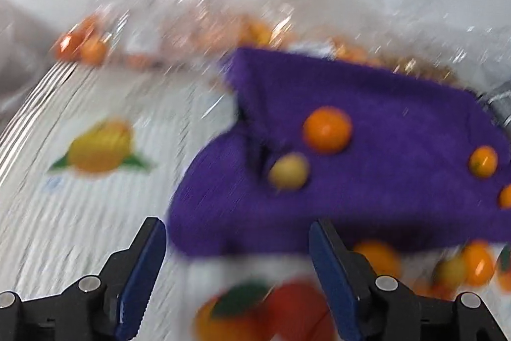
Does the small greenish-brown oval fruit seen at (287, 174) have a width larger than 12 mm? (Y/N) Y
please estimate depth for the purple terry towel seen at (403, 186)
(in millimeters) 234 mm
